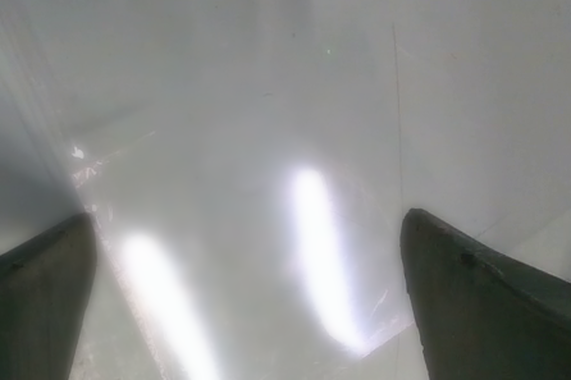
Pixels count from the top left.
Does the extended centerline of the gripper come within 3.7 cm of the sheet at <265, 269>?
Nope.

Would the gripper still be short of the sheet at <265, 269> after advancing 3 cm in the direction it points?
Nope.

